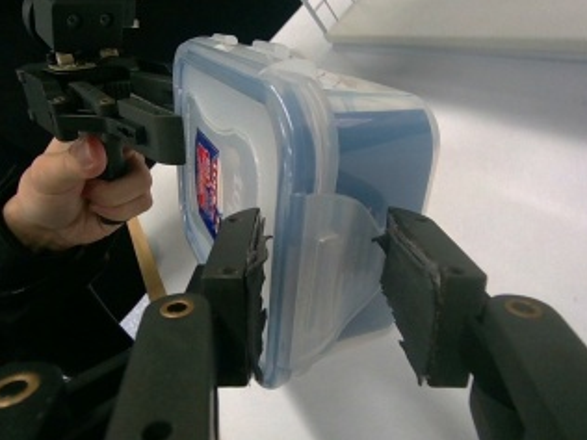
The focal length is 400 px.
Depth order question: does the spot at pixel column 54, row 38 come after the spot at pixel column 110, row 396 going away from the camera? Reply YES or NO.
YES
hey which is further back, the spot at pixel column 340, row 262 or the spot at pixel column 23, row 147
spot at pixel column 23, row 147
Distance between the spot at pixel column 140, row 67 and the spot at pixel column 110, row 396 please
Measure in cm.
24.1
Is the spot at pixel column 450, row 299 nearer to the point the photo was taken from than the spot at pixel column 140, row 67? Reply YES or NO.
YES
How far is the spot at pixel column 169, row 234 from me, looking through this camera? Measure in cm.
37.7
